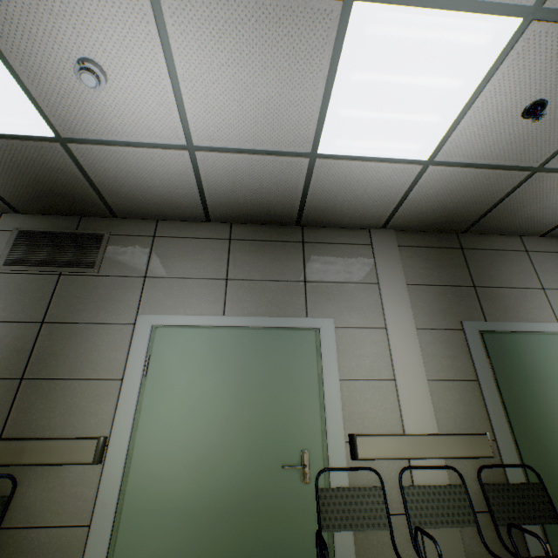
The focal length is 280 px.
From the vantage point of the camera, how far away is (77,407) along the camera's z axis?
2.28 m

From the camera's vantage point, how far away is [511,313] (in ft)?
9.71

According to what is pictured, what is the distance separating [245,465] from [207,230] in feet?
7.43

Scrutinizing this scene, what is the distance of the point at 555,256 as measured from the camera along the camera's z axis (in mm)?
3334

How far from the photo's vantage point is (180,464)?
215 centimetres

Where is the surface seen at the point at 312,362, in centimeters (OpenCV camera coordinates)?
(31, 76, 255)

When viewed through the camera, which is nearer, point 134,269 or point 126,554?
point 126,554

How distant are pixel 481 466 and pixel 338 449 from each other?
3.90ft

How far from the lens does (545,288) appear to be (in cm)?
313

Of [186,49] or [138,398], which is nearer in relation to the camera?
[186,49]

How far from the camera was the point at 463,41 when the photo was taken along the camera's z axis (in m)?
1.61

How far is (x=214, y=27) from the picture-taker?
1.55 metres

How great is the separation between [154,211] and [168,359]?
1.56 meters

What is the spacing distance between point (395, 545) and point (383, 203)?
2808mm

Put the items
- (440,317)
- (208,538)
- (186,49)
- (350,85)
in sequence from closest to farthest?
(186,49) < (350,85) < (208,538) < (440,317)

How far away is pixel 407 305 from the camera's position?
113 inches

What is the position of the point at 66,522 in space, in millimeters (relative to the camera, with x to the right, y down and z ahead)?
(-1503, 1726, 1976)

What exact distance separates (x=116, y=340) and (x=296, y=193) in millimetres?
2170

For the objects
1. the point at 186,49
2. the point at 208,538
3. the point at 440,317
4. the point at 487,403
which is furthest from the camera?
the point at 440,317

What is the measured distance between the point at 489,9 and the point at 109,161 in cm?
275

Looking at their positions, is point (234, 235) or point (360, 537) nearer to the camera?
point (360, 537)

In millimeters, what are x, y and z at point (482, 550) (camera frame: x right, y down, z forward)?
(1525, 2034, 2090)

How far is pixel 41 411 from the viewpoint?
7.38 ft
